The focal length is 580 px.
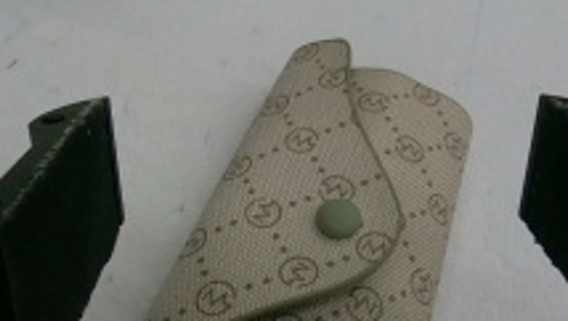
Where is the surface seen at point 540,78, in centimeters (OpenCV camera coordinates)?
(9.8, -3.2, 22.2)

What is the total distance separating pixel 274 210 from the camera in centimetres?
13.5

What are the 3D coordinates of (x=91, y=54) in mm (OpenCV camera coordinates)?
(-66, -36, 197)

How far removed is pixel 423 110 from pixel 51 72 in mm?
120

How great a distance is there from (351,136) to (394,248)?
0.108 feet

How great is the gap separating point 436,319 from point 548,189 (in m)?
0.063

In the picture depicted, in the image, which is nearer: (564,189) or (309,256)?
(564,189)

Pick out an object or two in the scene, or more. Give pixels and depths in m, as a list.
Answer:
- key pouch (317, 256): 0.127 m

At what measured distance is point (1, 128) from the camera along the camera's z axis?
0.566 feet

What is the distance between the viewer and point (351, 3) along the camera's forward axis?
234 millimetres

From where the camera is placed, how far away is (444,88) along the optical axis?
21.1cm

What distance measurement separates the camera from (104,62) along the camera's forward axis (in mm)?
195

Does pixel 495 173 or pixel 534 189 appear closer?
pixel 534 189

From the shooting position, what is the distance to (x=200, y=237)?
13.2 centimetres

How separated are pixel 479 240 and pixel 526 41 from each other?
0.342 ft

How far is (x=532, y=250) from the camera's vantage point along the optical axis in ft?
0.569

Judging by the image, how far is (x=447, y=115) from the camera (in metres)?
0.174

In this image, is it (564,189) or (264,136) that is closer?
(564,189)
